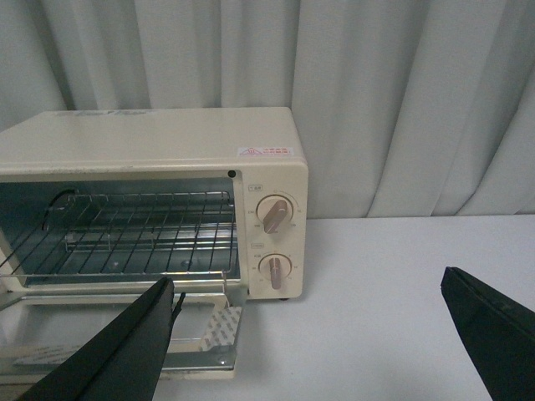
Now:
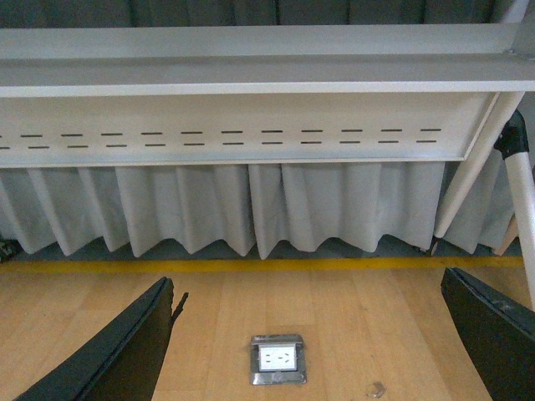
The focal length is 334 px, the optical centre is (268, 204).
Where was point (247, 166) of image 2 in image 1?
hidden
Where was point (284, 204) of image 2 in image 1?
hidden
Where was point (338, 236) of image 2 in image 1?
hidden
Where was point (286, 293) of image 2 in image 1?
hidden
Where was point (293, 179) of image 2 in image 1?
hidden
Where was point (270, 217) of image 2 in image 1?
hidden
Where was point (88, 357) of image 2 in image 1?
on the gripper
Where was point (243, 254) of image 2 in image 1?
hidden
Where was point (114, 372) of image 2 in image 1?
on the gripper
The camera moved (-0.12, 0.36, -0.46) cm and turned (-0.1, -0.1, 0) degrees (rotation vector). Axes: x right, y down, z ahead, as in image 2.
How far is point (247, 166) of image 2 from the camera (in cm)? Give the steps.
Same point in image 1: hidden, so can't triangulate
Estimated depth: about 85.0 cm
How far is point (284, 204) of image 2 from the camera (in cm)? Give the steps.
Same point in image 1: hidden, so can't triangulate
Estimated depth: about 91.1 cm
